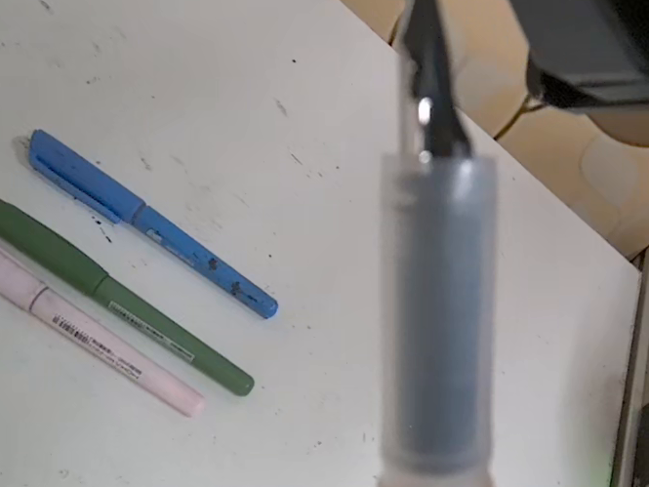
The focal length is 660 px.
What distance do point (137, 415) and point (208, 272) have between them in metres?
0.082

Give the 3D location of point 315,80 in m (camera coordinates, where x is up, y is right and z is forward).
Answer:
(0.110, -0.002, 0.507)

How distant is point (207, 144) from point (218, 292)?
3.93 inches

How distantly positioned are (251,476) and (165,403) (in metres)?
0.049

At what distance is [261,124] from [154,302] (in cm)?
15.7

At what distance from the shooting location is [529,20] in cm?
9.8

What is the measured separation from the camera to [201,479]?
0.287 metres

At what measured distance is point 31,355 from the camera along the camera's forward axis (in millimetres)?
292

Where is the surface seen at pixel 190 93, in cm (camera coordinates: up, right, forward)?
(8.4, -7.8, 43.6)

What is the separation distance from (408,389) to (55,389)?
260mm

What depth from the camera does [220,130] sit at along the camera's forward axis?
0.427m

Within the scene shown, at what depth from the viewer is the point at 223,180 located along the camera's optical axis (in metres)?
0.403

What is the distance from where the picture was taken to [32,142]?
347 millimetres

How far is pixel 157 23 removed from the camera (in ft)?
1.513

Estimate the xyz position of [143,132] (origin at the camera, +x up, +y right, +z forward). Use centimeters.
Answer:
(5.6, -9.7, 39.8)

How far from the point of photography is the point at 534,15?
0.314 feet

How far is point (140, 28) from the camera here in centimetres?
45.2

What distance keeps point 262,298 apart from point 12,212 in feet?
0.379
